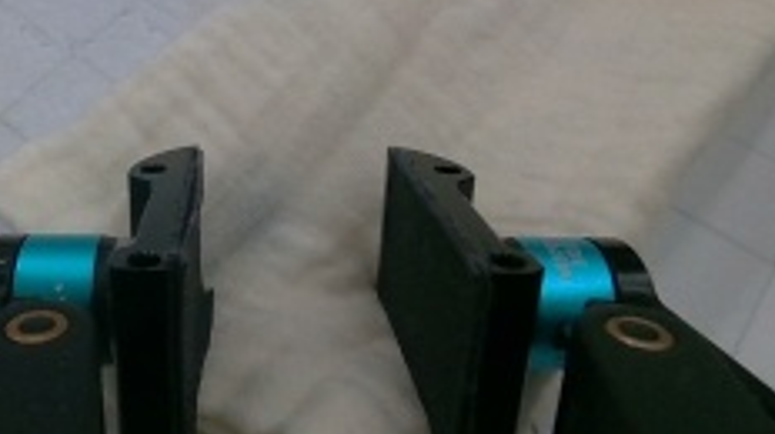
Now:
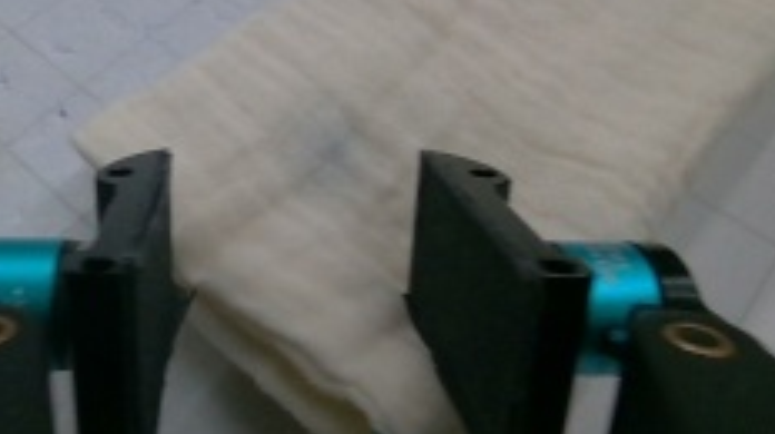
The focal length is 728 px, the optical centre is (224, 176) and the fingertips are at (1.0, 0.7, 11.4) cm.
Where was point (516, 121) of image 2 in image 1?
[487, 129]
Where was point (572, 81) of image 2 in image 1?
[545, 87]
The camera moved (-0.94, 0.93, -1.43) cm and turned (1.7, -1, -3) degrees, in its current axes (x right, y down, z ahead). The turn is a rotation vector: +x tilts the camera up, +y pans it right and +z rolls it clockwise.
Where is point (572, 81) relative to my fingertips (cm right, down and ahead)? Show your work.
Same point in image 1: (545, 87)
Lens distortion: small
Without the rotation = (545, 87) rotated by (-1.7, 1, 3) degrees = (563, 126)
Disparity in y = 126 - 81 = 45 px
Pixels from centre = 126 - 176 = -50 px
Depth = (focal length × move down - pixels from centre × move ahead) / disparity = (728 × 0.93 - (-50) × (-1.43)) / 45 = (677.04 - 71.5) / 45 = 605.54 / 45 = 13.5 cm
Right of the camera = (x - centre x) × depth / focal length = (572 - 224) × 13.5 / 728 = 6.5 cm
Down from the camera = (y - centre y) × depth / focal length = (81 - 176) × 13.5 / 728 = -1.8 cm
Offset = (right, down, depth) - fingertips = (6.5, -1.8, 13.5) - (1.0, 0.7, 11.4) = (5.5, -2.5, 2.1) cm
If I closed now, would that point be between the fingertips? no
